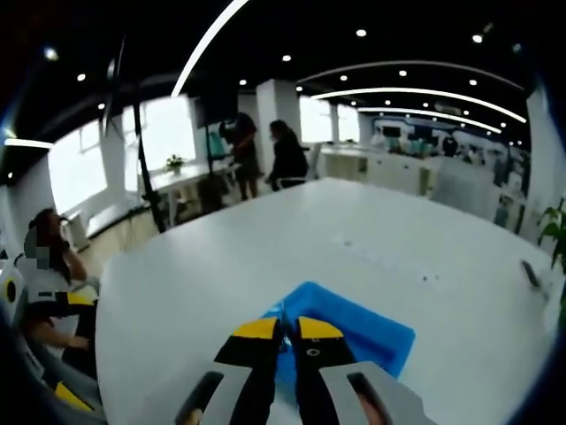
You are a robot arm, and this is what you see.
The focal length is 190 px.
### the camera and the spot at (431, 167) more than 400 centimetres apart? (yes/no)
no

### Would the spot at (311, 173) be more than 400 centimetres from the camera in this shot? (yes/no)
no

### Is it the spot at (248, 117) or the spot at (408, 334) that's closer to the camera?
the spot at (408, 334)

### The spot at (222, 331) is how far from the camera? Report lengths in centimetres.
24.3 centimetres

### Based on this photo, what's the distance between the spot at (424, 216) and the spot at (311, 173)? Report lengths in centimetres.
142.4 centimetres

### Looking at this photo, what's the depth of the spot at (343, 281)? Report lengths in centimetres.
32.8 centimetres

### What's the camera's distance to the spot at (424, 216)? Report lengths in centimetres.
53.2 centimetres

